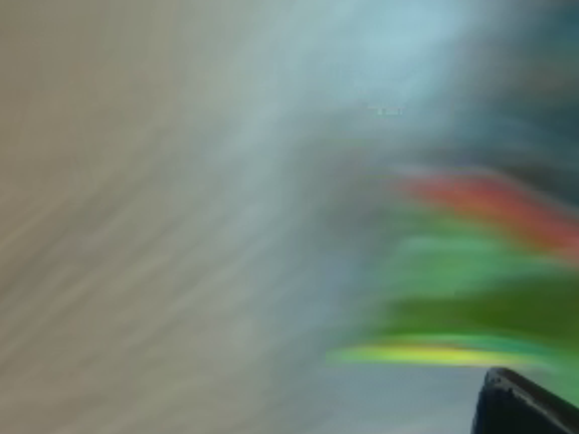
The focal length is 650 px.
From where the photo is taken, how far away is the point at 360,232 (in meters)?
0.23

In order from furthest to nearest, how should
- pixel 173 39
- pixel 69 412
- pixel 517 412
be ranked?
1. pixel 69 412
2. pixel 173 39
3. pixel 517 412

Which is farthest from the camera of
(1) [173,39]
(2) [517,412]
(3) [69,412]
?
(3) [69,412]

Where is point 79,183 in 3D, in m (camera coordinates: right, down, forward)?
(-0.084, -0.013, 0.251)

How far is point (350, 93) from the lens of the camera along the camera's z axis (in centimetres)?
21.7

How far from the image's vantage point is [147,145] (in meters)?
0.24

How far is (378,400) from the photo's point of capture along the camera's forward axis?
0.775ft

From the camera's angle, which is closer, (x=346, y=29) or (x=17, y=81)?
(x=346, y=29)

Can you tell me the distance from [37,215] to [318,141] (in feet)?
0.40

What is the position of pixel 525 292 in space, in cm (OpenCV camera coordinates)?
(7.1, 2.3, 21.6)

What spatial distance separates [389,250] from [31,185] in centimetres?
14.5

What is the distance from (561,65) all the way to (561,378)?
96 mm

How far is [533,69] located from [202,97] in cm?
10.7

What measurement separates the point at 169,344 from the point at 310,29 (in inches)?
5.13

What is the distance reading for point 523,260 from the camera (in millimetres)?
214

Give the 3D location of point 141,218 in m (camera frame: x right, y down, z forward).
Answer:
(-0.057, 0.000, 0.247)

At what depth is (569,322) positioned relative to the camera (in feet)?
0.70

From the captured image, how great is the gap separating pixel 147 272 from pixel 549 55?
0.513 ft

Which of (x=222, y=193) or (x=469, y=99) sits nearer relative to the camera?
(x=469, y=99)

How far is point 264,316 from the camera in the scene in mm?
241

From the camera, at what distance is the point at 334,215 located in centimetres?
22.7

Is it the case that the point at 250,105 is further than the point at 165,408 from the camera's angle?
No

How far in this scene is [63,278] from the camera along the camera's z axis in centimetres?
26.2
